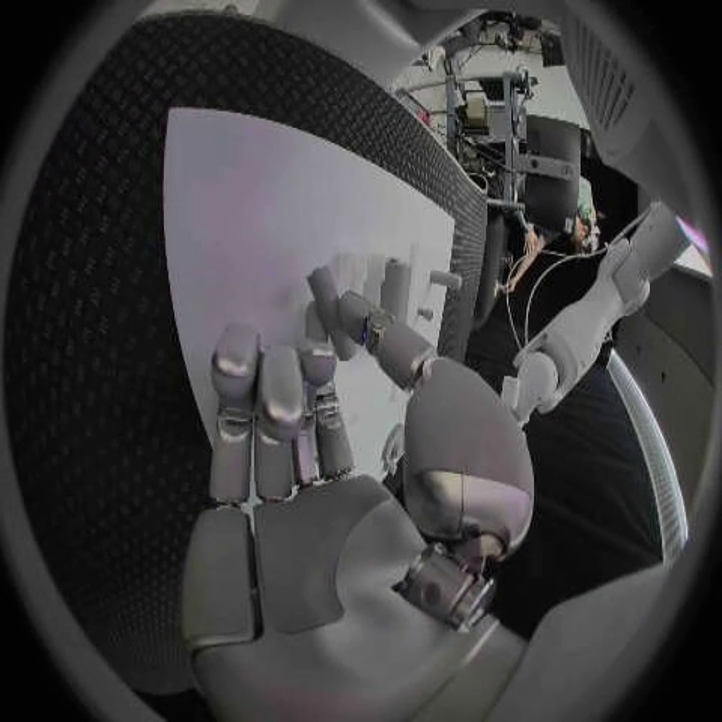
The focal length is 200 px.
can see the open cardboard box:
No.
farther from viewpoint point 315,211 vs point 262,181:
Point 315,211.
